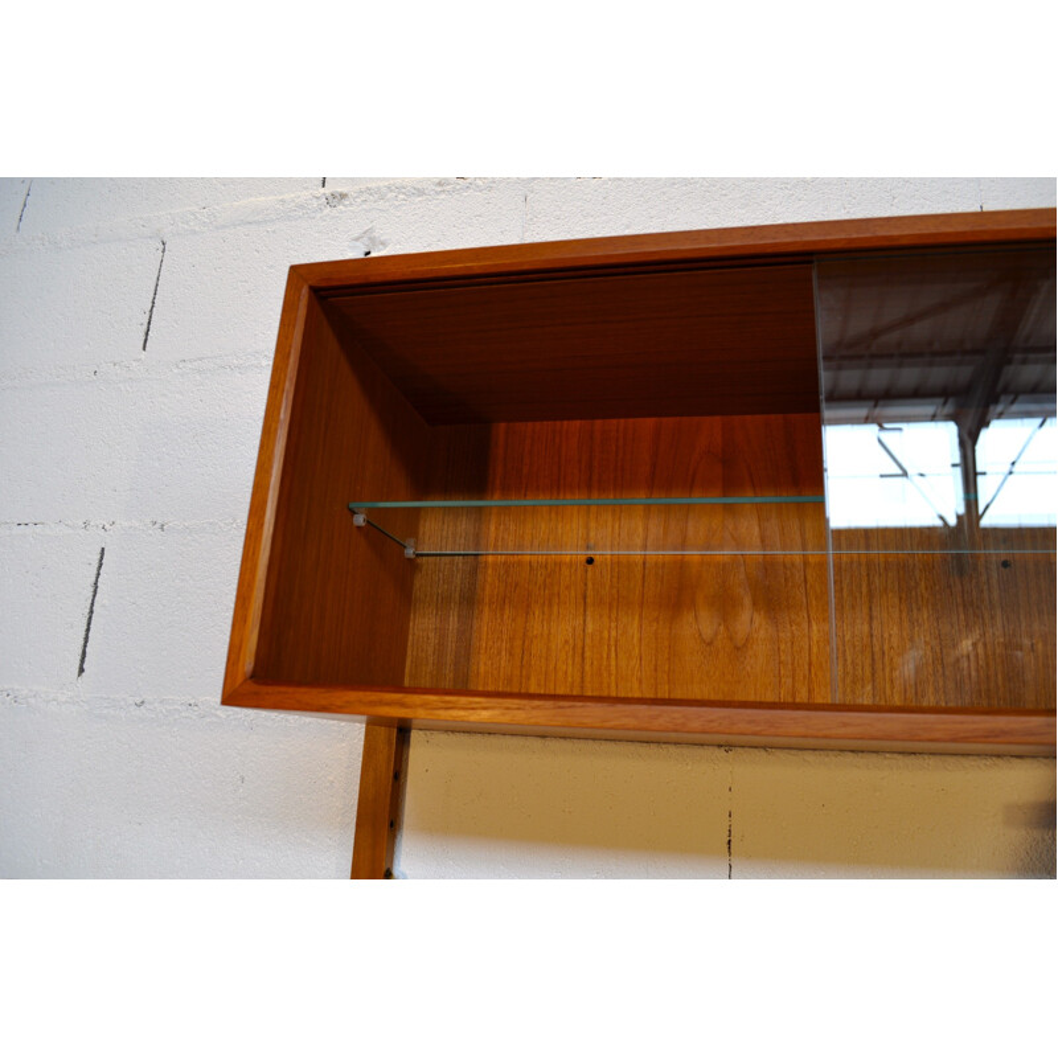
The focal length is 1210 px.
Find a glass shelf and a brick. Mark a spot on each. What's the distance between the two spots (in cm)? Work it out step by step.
Glass shelf: at (599, 524), depth: about 118.2 cm
Brick: at (728, 203), depth: about 131.1 cm
Offset in the image plane: about 37.9 cm
Depth offset = 131.1 - 118.2 = 12.9 cm
Distance = sqrt(offset in the image plane^2 + depth offset^2) = sqrt(37.9^2 + 12.9^2) = 40.0 cm
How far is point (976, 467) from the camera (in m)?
0.98
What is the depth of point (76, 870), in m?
1.27
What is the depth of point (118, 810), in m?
1.28
